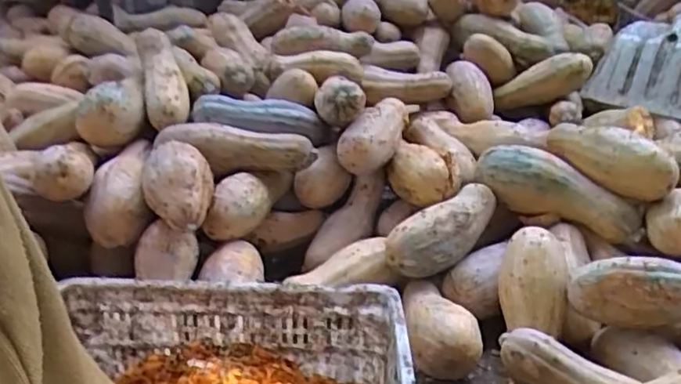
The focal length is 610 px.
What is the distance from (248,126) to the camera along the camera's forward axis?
1212mm

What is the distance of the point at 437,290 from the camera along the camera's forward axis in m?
1.157

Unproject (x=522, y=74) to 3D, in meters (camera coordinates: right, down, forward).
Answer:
(0.452, -0.290, 1.506)

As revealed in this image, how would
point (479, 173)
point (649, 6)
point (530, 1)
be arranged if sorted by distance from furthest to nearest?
point (649, 6)
point (530, 1)
point (479, 173)

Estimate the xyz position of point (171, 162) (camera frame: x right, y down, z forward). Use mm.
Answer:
(-292, -51, 1045)

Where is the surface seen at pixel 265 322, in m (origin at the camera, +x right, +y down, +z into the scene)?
(-0.110, 0.192, 0.893)

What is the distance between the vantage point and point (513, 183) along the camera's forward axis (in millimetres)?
1209

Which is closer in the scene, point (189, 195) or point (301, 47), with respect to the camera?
point (189, 195)

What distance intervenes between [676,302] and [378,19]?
90.7 centimetres

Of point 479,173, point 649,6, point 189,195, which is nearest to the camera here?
point 189,195

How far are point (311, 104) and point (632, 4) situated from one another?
0.991 metres

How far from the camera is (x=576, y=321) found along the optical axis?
42.59 inches

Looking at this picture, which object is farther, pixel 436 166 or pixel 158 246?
pixel 436 166

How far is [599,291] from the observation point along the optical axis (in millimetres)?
977

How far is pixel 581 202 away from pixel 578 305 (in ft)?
0.771

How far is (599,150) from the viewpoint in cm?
114.6

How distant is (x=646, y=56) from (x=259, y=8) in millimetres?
919

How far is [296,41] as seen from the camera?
1321 millimetres

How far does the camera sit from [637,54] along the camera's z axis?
1.351 m

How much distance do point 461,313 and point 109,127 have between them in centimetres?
72.6

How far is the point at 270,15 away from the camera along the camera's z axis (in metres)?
1.498

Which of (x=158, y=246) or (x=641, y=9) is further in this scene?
(x=641, y=9)

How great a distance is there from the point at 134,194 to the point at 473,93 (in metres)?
0.850
